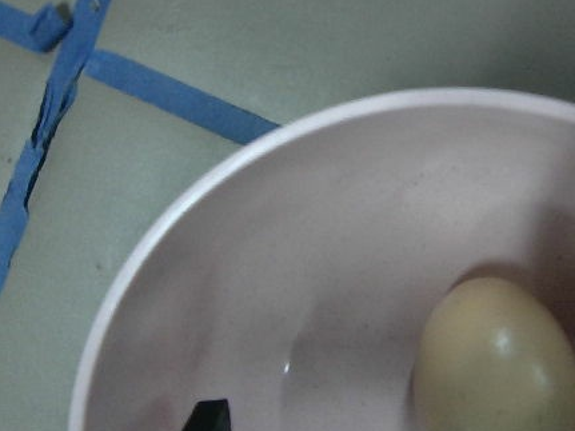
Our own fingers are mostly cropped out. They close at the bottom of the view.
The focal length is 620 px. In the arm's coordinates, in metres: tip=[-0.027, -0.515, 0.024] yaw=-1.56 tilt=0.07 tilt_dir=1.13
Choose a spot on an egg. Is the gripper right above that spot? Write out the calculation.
Egg: at (496, 380)
Going straight down, the gripper lands at: (413, 414)
Gap right in the image ~ 0.019 m
Gap up in the image ~ 0.015 m
Image right, in the arm's axes = (cos(yaw), sin(yaw)) = (cos(-1.56), sin(-1.56)) = (0.011, -1.000)
Image up, in the arm's axes = (-sin(yaw), cos(yaw)) = (1.000, 0.011)
Move = gap right * image right + gap up * image up = 0.019 * (0.011, -1.000) + 0.015 * (1.000, 0.011) = (0.015, -0.019) m
Target = tip + move = (-0.027, -0.515) + (0.015, -0.019) = (-0.012, -0.534) m
Length of the move = sqrt(0.015**2 + (-0.019)**2) = 0.024 m
Lined up (within 0.02 m)? 0.024 >= 0.02, so no
